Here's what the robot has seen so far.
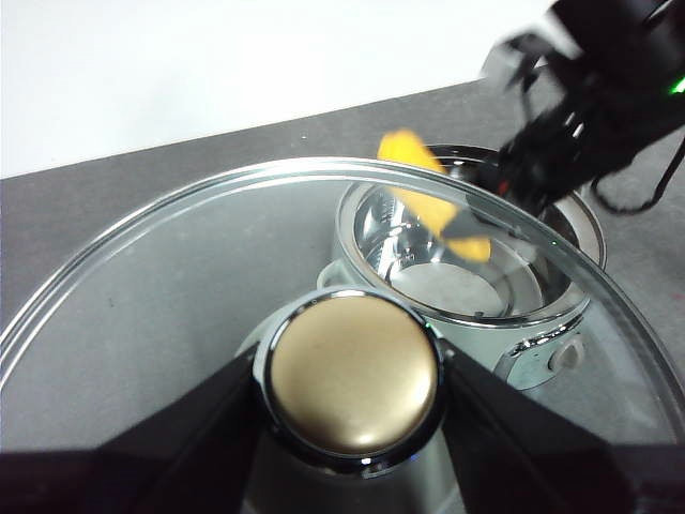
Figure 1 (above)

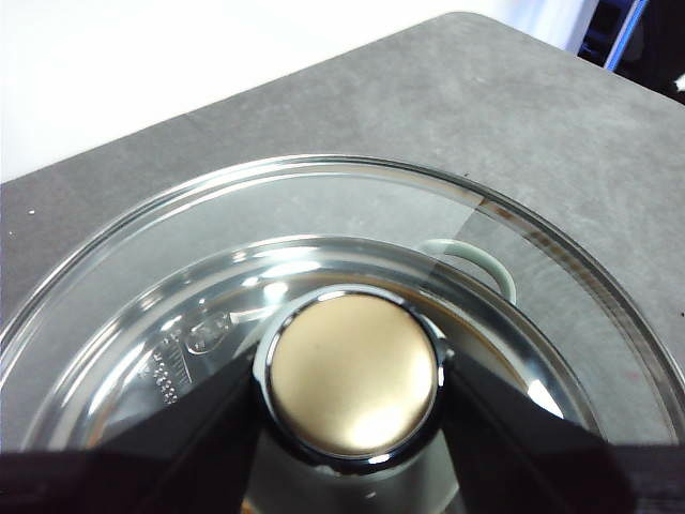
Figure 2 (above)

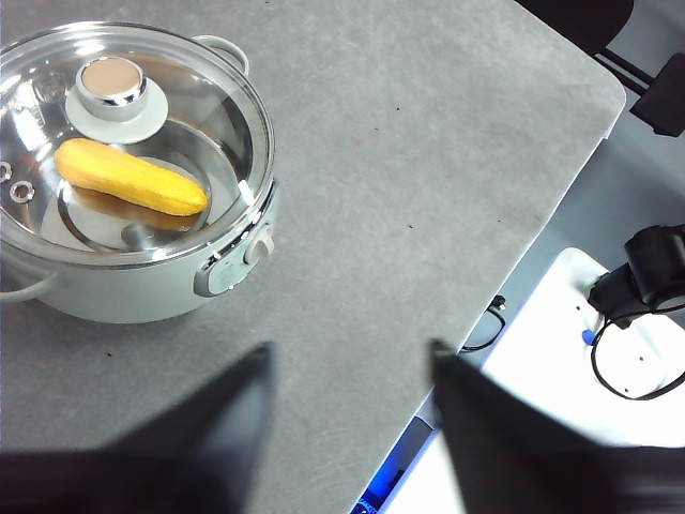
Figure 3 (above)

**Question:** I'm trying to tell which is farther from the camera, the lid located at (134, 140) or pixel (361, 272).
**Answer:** pixel (361, 272)

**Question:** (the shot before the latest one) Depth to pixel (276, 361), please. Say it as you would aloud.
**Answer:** eleven centimetres

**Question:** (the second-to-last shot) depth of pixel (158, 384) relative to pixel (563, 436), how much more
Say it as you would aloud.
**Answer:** eight centimetres

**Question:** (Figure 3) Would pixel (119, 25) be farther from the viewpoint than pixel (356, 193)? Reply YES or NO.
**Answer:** NO

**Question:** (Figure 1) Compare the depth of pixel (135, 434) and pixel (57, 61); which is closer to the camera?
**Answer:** pixel (135, 434)

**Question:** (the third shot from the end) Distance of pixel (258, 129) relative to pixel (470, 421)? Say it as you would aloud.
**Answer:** seventy-six centimetres

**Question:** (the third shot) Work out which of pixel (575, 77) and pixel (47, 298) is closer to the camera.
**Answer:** pixel (47, 298)

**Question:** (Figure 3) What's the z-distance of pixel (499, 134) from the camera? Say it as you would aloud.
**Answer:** sixty-nine centimetres

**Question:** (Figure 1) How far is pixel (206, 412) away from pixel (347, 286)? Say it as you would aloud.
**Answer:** four centimetres

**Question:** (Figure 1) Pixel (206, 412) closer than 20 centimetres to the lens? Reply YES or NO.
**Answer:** YES

